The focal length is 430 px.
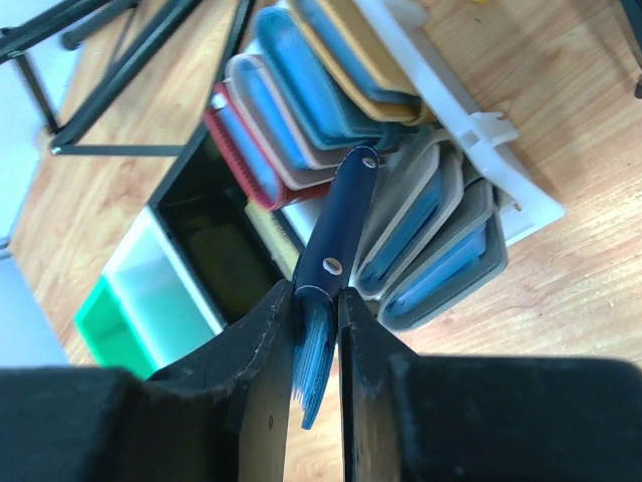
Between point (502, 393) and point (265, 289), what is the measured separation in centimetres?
35.5

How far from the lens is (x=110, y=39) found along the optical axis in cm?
46.0

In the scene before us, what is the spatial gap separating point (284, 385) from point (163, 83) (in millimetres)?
397

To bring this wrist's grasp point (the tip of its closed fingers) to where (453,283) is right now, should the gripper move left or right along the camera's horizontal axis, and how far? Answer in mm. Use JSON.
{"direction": "right", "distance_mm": 65}

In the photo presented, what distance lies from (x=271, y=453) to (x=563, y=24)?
0.250 metres

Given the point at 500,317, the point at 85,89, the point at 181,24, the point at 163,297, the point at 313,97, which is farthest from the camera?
the point at 85,89

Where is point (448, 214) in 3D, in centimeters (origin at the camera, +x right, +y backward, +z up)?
(6.0, -20.0, 1.2)

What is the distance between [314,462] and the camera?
1.454ft

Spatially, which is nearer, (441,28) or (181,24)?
(441,28)

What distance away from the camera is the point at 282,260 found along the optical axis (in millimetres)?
385

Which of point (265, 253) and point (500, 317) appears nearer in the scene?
point (500, 317)

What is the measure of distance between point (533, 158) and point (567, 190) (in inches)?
1.05

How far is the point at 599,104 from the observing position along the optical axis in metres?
0.223

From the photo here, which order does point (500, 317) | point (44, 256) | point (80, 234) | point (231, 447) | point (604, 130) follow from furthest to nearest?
point (44, 256) → point (80, 234) → point (500, 317) → point (604, 130) → point (231, 447)

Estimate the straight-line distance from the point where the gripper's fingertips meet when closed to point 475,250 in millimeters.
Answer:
88

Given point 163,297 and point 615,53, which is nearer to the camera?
point 615,53

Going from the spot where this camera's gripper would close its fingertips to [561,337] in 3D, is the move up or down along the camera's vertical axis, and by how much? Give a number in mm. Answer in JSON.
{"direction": "down", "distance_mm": 44}

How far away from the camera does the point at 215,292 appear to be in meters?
0.351

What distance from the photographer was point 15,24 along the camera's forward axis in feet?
1.475

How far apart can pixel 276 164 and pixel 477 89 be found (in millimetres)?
133

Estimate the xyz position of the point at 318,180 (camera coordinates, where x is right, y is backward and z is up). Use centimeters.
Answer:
(-0.1, -23.4, 3.3)

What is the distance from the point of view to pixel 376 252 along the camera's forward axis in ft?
0.742

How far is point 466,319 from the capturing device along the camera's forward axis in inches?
11.86

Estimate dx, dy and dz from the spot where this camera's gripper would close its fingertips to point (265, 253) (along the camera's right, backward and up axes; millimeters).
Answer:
(-49, -245, 6)

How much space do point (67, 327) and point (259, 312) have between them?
0.759m

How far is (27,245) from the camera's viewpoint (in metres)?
0.743

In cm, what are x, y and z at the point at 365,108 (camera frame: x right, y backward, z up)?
(2.0, -18.9, 5.8)
